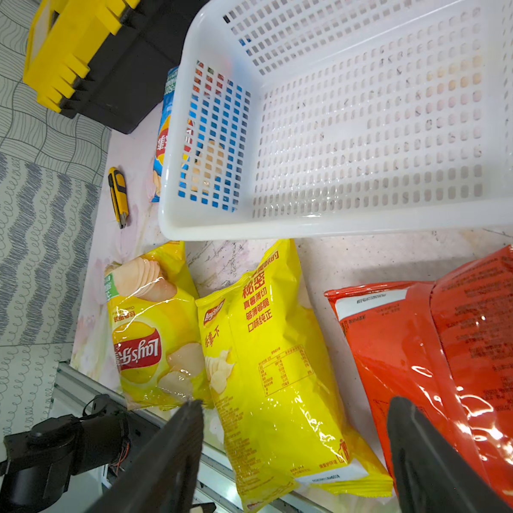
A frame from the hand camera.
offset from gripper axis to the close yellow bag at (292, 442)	left 0.1 inches / down 6.0 inches
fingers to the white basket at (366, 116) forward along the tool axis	10.9 inches
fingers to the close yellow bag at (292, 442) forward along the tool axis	3.4 inches
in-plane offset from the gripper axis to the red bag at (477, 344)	right 4.1 inches / down 1.2 inches
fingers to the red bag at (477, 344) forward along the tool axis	2.4 inches
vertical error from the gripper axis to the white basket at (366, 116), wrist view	up 2.8 inches
